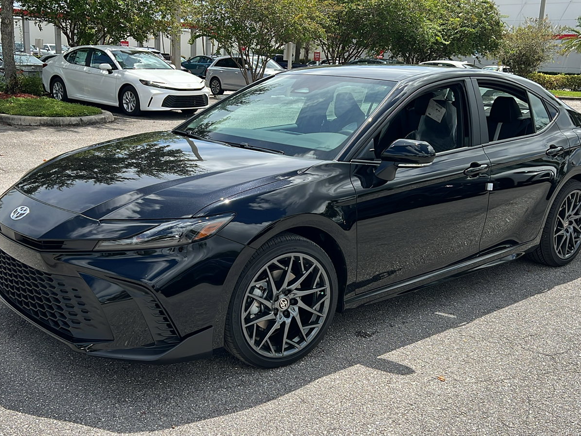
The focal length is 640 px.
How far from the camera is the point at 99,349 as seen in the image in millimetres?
3050

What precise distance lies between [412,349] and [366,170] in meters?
1.11

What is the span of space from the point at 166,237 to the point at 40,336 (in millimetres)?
1233

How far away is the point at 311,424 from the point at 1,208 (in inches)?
80.3

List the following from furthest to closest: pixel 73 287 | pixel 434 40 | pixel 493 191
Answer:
pixel 434 40 → pixel 493 191 → pixel 73 287

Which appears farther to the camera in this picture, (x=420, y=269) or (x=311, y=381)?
(x=420, y=269)

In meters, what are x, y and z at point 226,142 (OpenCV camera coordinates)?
(-0.42, -0.50, 4.25)

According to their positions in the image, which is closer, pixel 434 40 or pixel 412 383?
pixel 412 383

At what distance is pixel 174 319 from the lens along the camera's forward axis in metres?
3.04

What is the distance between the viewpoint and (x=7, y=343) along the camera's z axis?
3597 millimetres

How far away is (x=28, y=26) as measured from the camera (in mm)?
45819

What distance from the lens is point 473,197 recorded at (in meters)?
4.34

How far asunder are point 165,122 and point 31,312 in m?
11.6

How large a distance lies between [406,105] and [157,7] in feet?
53.6

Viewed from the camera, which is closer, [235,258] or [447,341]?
[235,258]

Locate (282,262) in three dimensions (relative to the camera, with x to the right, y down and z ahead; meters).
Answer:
(-0.04, 0.23, 3.41)

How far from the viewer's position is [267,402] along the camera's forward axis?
3192 millimetres

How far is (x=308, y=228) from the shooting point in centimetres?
354

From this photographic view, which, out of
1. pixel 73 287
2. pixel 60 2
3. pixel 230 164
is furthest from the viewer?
pixel 60 2

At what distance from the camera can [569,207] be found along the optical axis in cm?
534

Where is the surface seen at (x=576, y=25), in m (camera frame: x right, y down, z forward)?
(20.51, -13.75, 46.50)

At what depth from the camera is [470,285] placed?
5.03 meters

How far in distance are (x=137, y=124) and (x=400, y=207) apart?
10973mm
